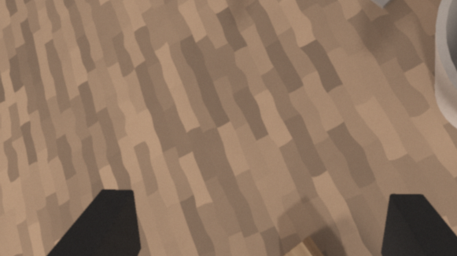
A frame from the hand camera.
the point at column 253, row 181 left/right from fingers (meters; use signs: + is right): -0.004
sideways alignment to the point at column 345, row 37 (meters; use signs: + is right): 0.051
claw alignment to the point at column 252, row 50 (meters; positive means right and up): -0.006, 0.024
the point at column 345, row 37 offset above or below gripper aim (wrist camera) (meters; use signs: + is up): 0.036
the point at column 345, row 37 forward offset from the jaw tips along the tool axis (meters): 0.125
